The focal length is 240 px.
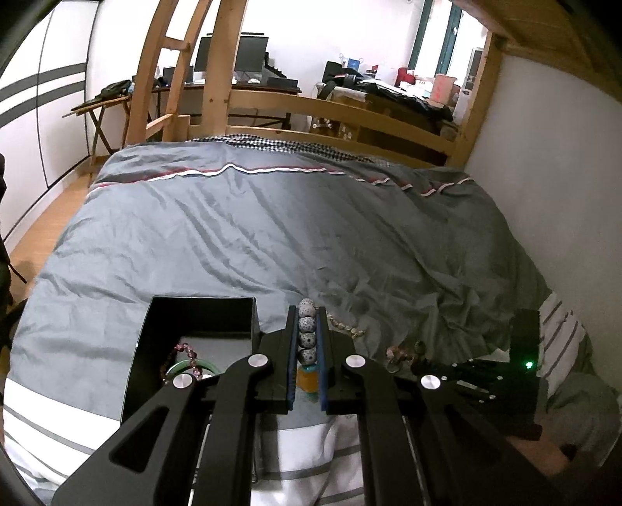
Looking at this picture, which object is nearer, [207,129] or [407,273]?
[407,273]

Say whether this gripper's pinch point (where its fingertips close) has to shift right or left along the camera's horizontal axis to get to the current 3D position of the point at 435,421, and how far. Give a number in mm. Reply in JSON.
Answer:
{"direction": "right", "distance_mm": 35}

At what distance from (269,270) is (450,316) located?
299mm

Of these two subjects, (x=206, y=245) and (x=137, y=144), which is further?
(x=137, y=144)

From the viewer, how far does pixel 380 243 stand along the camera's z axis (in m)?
0.43

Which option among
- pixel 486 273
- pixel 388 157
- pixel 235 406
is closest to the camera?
pixel 235 406

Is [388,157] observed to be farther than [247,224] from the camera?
Yes

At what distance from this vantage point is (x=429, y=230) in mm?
485

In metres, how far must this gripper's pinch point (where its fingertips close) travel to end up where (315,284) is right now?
0.20

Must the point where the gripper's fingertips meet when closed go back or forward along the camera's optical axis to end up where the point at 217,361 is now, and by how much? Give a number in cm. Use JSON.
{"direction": "forward", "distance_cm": 10.1}

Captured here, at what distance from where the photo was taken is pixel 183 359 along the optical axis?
222mm

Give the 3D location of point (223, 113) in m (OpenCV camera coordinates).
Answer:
(-0.297, -0.508, 0.689)

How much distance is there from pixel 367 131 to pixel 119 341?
3.436 ft

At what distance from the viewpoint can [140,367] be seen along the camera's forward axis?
16.5 centimetres

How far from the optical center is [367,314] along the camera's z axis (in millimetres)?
328

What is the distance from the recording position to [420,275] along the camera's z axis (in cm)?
39.7

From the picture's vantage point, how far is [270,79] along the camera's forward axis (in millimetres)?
1240

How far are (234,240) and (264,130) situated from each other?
607 millimetres

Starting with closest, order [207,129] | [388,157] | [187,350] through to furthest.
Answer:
[187,350]
[207,129]
[388,157]

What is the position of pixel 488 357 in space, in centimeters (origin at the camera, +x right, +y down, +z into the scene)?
(29.4, 15.9, 28.5)

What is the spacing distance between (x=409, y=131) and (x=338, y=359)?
3.344 ft

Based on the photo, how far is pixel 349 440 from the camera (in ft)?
0.65

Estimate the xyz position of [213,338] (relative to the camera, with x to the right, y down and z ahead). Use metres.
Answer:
(-0.109, 0.091, 0.252)

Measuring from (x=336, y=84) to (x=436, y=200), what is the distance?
3.291 feet

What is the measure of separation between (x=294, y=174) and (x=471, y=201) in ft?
1.61

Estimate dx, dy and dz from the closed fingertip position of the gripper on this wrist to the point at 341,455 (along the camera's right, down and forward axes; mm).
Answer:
(34, 167, 55)

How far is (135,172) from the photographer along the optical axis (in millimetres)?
425
